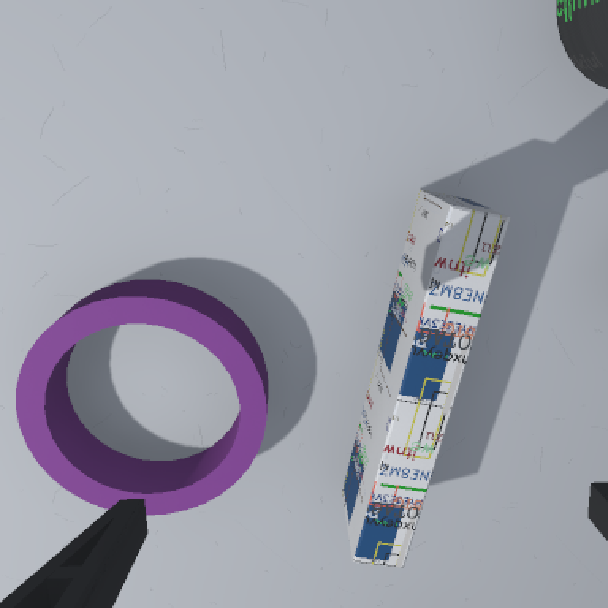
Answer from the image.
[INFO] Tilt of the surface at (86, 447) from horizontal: 90 degrees
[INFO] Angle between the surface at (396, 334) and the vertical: 0 degrees
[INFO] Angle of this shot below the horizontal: 72 degrees
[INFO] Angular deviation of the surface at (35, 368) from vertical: 90 degrees
